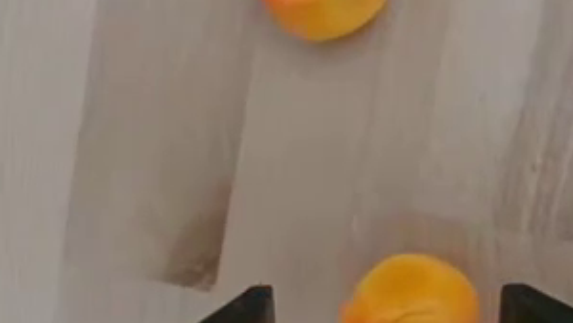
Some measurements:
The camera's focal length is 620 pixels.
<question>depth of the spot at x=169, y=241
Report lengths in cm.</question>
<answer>16.6cm.</answer>
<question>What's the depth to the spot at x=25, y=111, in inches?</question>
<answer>7.0in.</answer>
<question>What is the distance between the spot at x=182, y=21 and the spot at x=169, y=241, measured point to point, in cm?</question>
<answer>5.8cm.</answer>
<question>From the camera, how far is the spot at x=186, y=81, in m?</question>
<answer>0.166m.</answer>
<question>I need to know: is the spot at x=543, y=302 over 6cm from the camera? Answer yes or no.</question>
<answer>Yes.</answer>
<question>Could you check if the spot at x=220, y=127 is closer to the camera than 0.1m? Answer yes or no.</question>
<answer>No.</answer>
